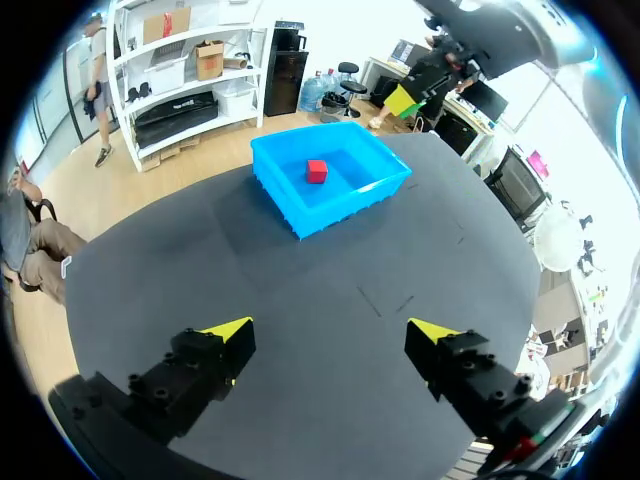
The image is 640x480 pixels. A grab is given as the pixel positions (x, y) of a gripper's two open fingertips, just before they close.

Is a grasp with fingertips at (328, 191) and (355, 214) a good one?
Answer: No

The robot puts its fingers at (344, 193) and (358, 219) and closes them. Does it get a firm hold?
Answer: Yes

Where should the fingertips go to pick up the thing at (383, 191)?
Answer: [[343, 191], [369, 215]]

